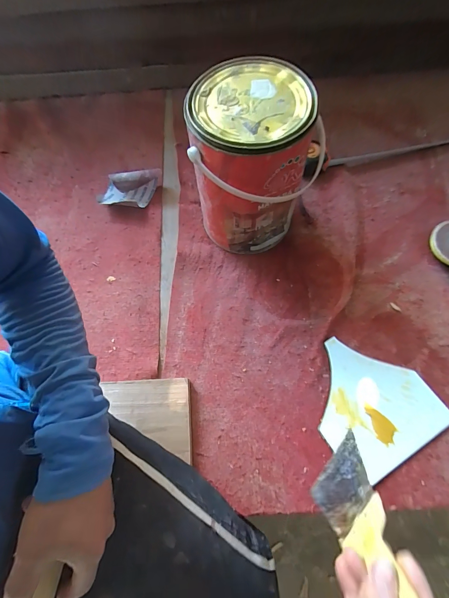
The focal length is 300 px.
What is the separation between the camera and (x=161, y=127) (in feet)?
2.574

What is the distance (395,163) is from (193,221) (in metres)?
0.474

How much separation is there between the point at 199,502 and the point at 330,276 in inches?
16.72

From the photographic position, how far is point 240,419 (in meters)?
0.483

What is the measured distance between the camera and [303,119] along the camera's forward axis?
38.5cm

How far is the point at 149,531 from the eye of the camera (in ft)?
1.104

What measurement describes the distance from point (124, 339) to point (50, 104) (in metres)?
0.662

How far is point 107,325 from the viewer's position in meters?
0.545

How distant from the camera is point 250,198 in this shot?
0.413m

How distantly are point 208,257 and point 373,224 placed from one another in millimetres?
340

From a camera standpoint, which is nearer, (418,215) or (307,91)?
(307,91)

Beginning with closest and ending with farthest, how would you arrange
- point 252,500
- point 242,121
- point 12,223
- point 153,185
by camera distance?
1. point 12,223
2. point 242,121
3. point 252,500
4. point 153,185

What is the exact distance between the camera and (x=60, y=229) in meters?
0.631

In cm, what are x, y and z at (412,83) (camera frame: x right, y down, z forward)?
(45.2, -52.0, 73.0)

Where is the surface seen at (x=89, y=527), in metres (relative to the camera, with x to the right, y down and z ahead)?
(-0.122, 0.207, 0.273)

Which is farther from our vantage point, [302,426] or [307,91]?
[302,426]

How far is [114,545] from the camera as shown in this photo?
33.0 cm

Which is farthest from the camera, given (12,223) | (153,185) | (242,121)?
(153,185)

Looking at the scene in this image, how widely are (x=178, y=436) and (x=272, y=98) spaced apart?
49.7 cm

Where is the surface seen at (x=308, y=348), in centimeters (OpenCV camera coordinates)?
(14.4, 8.5, 51.8)

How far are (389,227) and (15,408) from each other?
0.678 meters

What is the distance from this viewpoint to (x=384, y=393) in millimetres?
480
